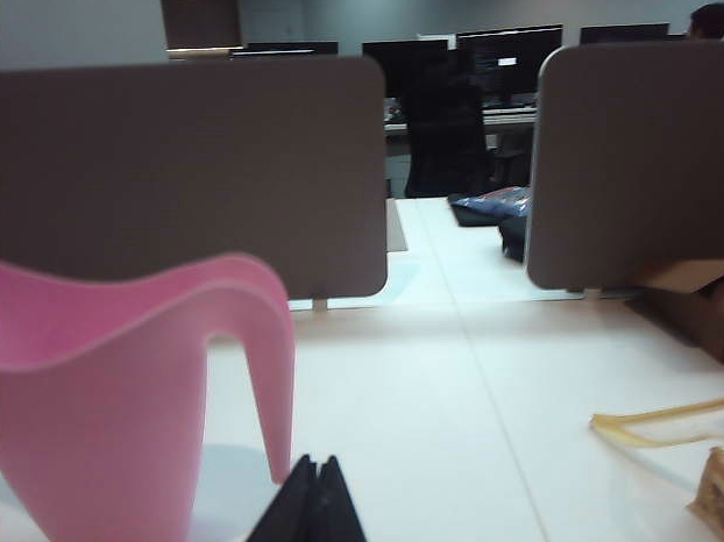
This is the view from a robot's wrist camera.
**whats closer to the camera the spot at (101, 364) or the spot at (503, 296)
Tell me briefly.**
the spot at (101, 364)

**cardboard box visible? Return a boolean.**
true

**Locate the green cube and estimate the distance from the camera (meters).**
I don't see the green cube anywhere in the frame.

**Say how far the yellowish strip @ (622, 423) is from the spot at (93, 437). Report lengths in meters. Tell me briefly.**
It comes to 0.451 metres.

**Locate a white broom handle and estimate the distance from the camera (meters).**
No white broom handle in view, so I can't say.

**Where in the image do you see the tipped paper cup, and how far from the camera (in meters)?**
I don't see a tipped paper cup.

